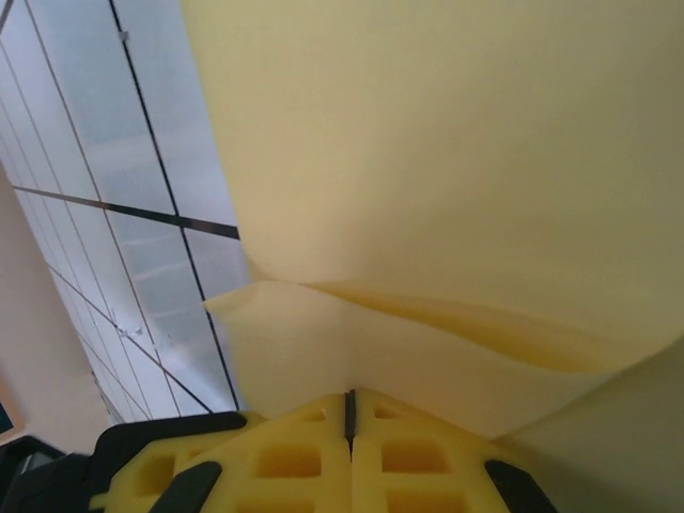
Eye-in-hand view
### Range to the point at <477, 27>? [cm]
5.0 cm from the camera.

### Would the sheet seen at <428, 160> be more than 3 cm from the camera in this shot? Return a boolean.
True

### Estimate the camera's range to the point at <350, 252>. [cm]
About 8.2 cm.

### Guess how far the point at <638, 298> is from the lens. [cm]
The camera is 4.8 cm from the point at <638, 298>.

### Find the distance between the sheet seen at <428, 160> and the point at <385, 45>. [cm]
Somewhere around 1.8 cm.

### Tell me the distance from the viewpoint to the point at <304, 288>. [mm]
I'd estimate 96 mm.

